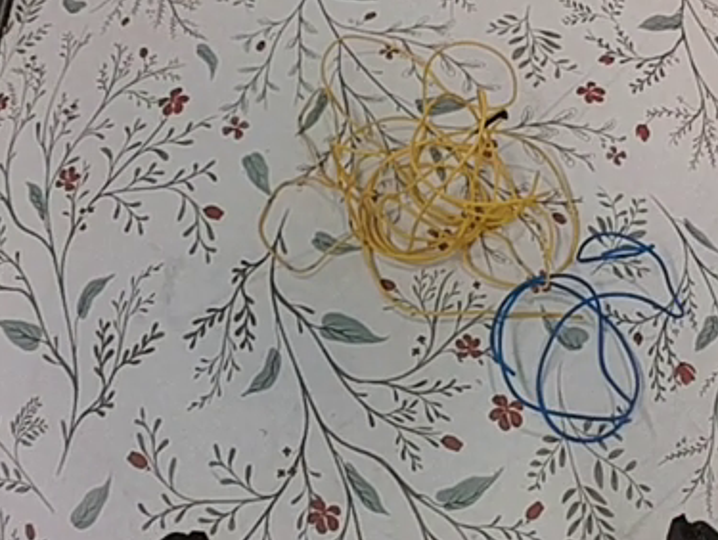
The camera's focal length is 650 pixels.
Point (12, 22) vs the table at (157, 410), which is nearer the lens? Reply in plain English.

Of point (12, 22) and the table at (157, 410), the camera is closer to the table at (157, 410).

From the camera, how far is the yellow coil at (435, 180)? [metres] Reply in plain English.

The yellow coil at (435, 180) sits 0.34 m from the camera.

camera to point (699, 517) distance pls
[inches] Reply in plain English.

Measured from the camera, point (699, 517) is 10 in away.

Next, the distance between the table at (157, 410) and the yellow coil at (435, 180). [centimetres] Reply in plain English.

The distance separating the table at (157, 410) and the yellow coil at (435, 180) is roughly 18 cm.

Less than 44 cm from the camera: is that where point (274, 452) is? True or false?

True

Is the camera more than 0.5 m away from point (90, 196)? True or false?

False

